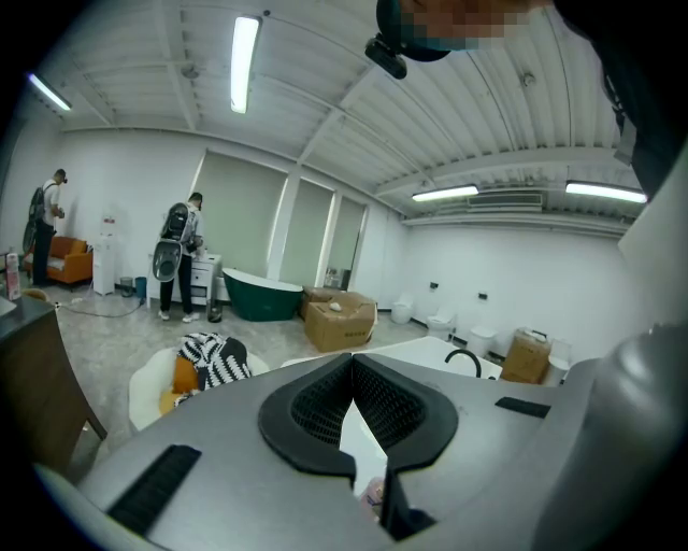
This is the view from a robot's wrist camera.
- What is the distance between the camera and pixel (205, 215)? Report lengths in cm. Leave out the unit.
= 197.9
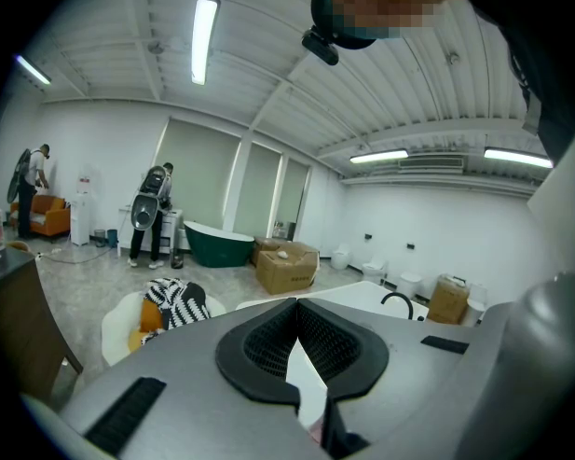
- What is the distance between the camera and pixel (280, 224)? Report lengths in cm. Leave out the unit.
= 329.5
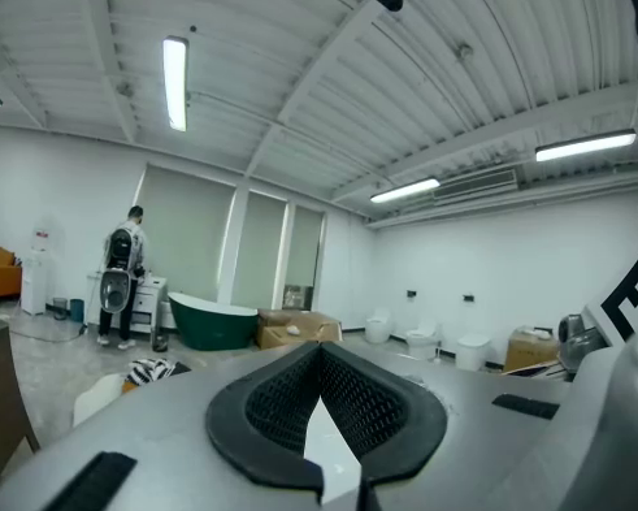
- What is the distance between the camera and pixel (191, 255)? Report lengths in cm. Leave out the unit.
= 260.4
